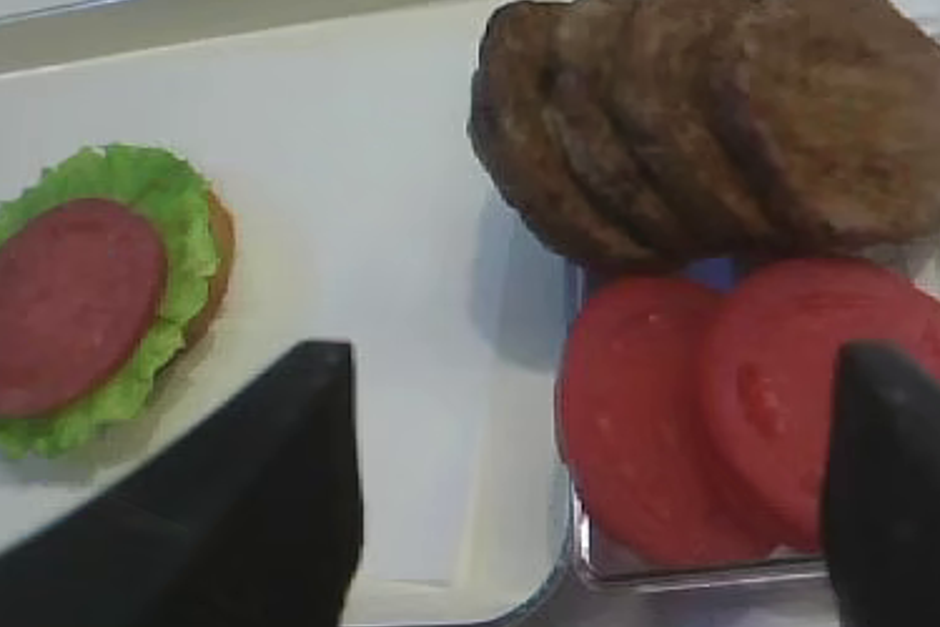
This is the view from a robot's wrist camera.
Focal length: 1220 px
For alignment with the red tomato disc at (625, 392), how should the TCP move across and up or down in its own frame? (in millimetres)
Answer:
To line the gripper up with the red tomato disc at (625, 392) in its own frame, it should move 9 millimetres to the right and 106 millimetres down.
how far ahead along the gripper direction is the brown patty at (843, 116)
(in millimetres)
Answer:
238 millimetres forward.
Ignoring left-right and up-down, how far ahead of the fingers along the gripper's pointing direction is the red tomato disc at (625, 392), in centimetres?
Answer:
I'd say 18 centimetres.
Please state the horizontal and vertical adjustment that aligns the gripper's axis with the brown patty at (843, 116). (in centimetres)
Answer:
To line the gripper up with the brown patty at (843, 116) in its own frame, it should move 8 centimetres to the right and 5 centimetres down.
